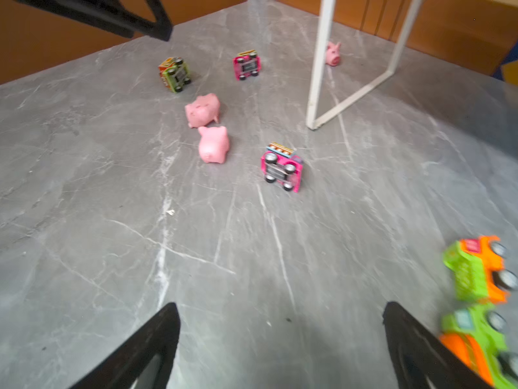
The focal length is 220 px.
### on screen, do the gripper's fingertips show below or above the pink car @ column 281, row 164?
Below.

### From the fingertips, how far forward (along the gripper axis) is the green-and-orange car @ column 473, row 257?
65 mm.

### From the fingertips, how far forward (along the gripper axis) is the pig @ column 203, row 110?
225 mm.

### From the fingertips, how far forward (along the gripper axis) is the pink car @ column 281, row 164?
145 mm.

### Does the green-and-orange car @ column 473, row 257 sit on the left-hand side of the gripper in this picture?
No.

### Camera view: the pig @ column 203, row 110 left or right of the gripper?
Left.

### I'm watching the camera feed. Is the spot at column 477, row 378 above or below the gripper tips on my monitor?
Below.

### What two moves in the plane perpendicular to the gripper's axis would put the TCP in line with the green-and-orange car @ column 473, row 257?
Right by 151 mm, down by 34 mm.

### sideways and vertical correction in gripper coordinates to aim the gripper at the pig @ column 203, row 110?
Left by 94 mm, up by 45 mm.

